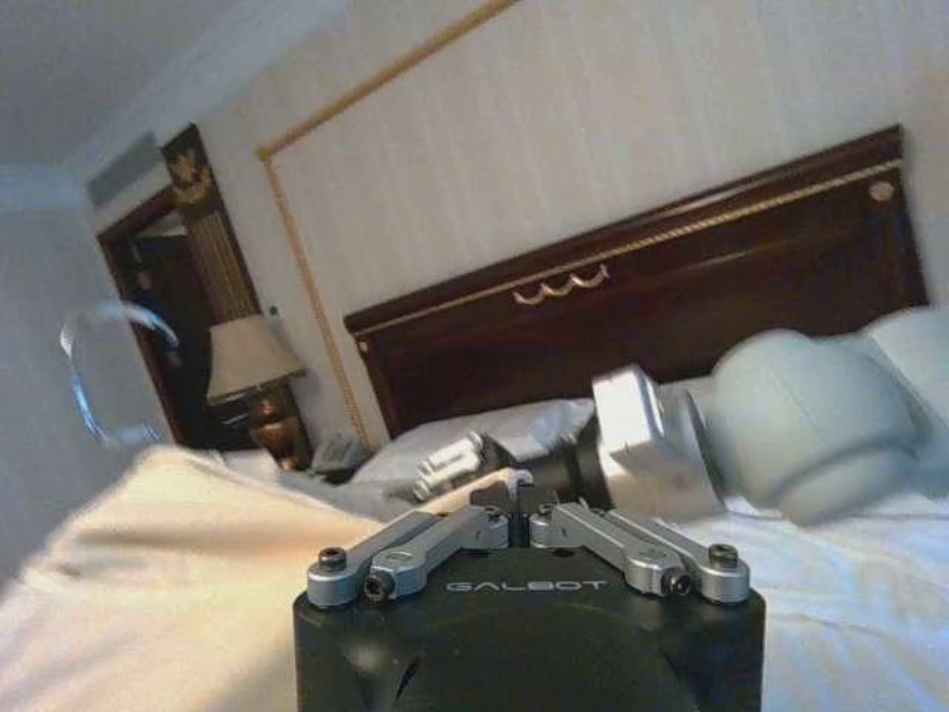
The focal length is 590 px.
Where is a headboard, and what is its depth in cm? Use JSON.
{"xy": [802, 245], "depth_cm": 158.6}
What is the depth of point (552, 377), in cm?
208.7
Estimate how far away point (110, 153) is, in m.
3.115
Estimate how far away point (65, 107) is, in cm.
269.8
